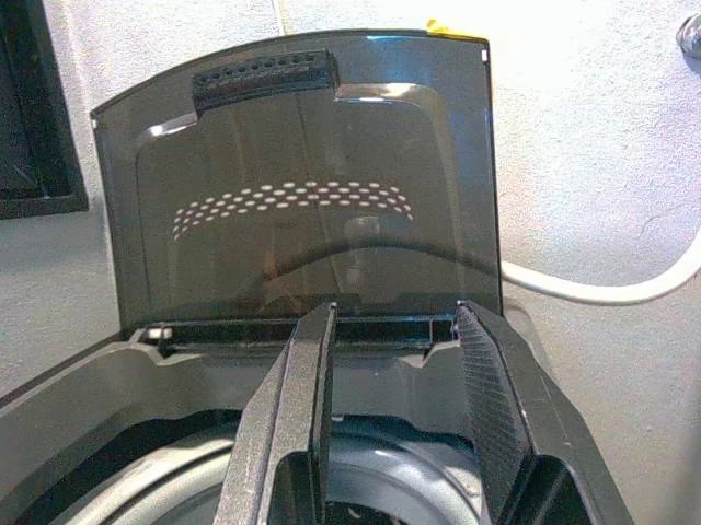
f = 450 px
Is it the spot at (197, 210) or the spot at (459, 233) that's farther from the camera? spot at (197, 210)
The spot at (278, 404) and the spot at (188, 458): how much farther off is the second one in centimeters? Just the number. 38.6
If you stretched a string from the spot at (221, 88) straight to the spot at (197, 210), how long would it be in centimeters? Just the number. 13.8
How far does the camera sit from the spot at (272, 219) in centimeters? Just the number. 48.6
